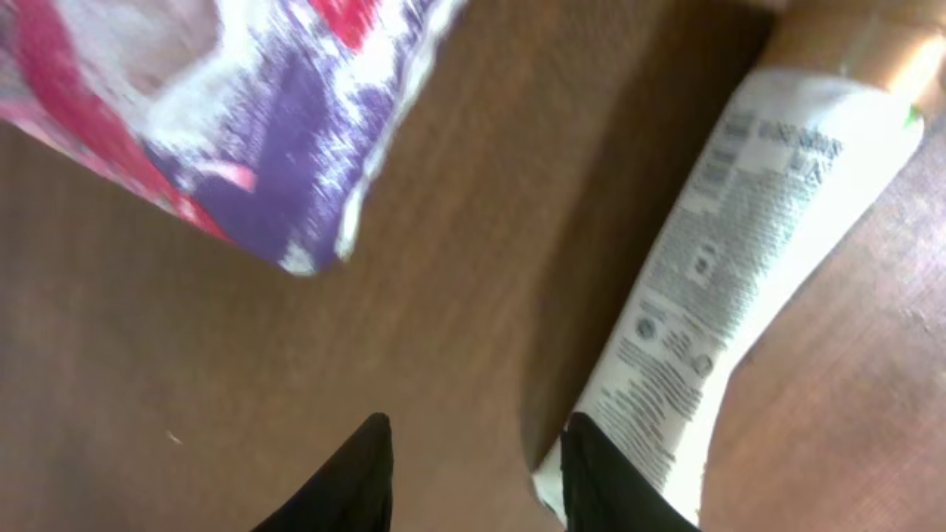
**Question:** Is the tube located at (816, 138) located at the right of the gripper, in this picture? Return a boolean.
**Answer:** True

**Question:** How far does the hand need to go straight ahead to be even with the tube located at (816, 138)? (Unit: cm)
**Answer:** 5.3 centimeters

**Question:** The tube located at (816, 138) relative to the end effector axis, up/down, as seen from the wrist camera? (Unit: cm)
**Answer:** Up by 5.0 centimeters

